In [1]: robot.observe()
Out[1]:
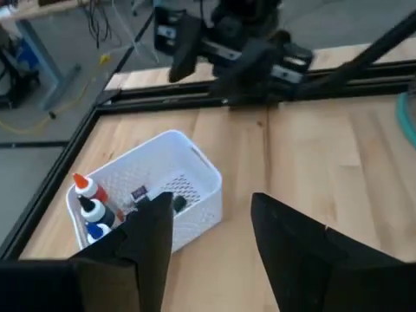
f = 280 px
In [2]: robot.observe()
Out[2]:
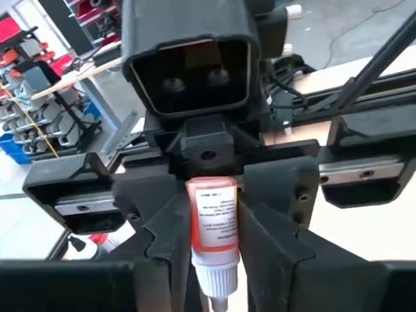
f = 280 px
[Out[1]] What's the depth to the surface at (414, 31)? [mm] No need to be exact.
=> Approximately 430mm.
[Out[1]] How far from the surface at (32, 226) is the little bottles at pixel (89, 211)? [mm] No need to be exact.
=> Approximately 206mm.
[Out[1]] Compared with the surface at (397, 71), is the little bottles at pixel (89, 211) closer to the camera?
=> Yes.
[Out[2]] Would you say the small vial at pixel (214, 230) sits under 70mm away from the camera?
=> No.
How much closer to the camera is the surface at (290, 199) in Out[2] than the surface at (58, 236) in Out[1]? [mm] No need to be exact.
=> 335mm.
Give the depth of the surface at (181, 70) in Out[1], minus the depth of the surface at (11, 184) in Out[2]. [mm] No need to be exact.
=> -2787mm.
